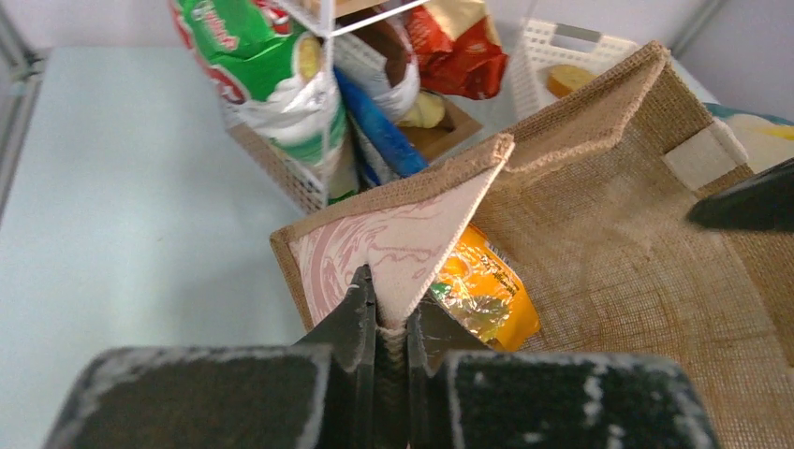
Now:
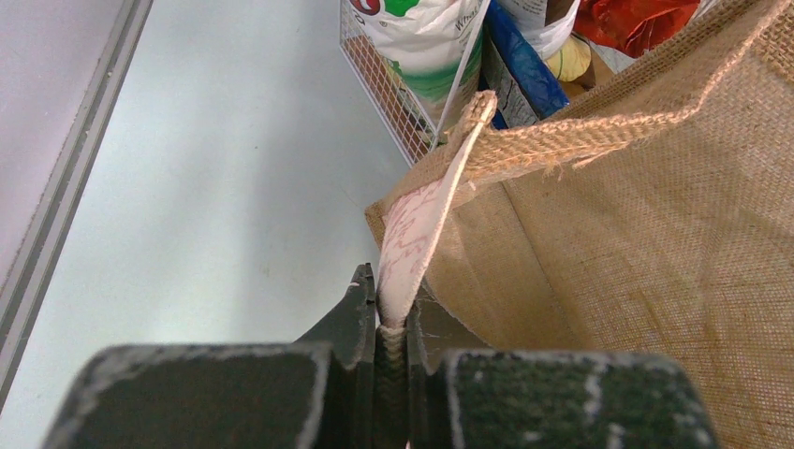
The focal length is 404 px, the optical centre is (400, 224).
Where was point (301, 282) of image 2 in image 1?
hidden
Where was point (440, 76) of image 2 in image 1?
[313, 143]
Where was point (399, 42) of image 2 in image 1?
[271, 122]
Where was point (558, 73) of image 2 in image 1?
[420, 122]
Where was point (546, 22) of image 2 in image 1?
[391, 86]
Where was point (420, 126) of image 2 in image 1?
[310, 188]
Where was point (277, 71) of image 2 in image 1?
[169, 167]
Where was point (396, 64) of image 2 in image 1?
[273, 139]
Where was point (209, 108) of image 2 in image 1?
[105, 214]
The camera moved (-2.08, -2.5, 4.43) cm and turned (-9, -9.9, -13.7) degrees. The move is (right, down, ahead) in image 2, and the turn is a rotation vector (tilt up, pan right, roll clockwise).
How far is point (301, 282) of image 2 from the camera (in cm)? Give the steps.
In image 1: hidden, so can't triangulate
Depth by eye ≈ 35.5 cm
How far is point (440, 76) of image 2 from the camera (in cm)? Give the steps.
In image 1: (313, 143)
Lens distortion: small
Corrected for the turn = (313, 143) rotated by (9, 9.9, 13.7) degrees = (411, 66)
Shift in x = 411 − 440 = -29 px
Pixels from centre = 411 − 400 = 11 px
Depth = (focal length × move right − pixels from centre × move ahead) ÷ shift = (404 × (-2.08) − 11 × 4.43) ÷ (-29) = (-840.32 − 48.73) ÷ (-29) = -889.05 ÷ (-29) = 30.7 cm
